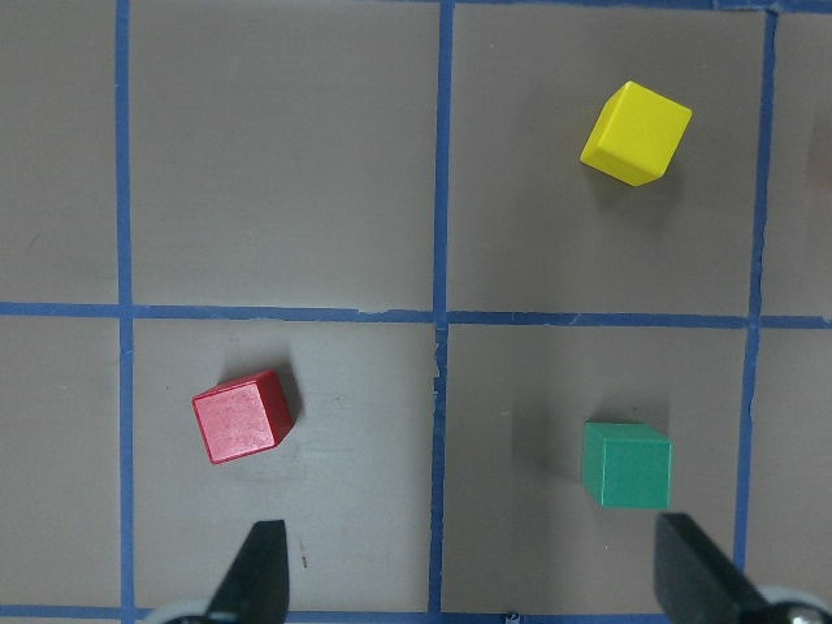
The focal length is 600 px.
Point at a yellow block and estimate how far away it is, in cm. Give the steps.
Location: (635, 134)
Endpoints: (615, 178), (657, 93)
Span in the image = √((657 - 615)² + (178 - 93)²) = 95 px
Actual span ≈ 6.4 cm
Depth = focal length × actual span / span in the image = 600 × 6.4 / 95 = 40.4 cm
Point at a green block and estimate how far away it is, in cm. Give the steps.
Location: (627, 464)
Endpoints: (583, 463), (671, 467)
Span in the image = √((671 - 583)² + (467 - 463)²) = 88 px
Actual span ≈ 6.3 cm
Depth = focal length × actual span / span in the image = 600 × 6.3 / 88 = 43.0 cm
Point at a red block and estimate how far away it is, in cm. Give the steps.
Location: (242, 416)
Endpoints: (200, 429), (287, 403)
Span in the image = √((287 - 200)² + (429 - 403)²) = 91 px
Actual span ≈ 6.7 cm
Depth = focal length × actual span / span in the image = 600 × 6.7 / 91 = 44.2 cm
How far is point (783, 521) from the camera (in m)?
0.479
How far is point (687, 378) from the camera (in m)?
0.470
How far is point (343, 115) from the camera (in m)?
0.455
